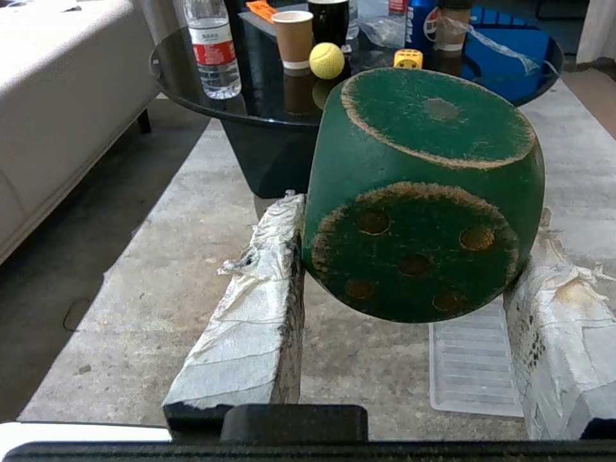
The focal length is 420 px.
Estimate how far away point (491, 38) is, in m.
0.943
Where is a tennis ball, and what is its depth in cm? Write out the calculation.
Position in the image: (326, 53)
Edge pixels: (309, 60), (344, 60)
Size in the image = 344 − 309 = 35 px
Real size ≈ 6.4 cm
Depth = focal length × real size ÷ size in the image = 420 × 6.4 ÷ 35 = 76.8 cm
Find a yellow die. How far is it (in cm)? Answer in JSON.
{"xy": [408, 56], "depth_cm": 74.9}
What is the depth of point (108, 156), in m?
1.410
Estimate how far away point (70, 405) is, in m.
0.759
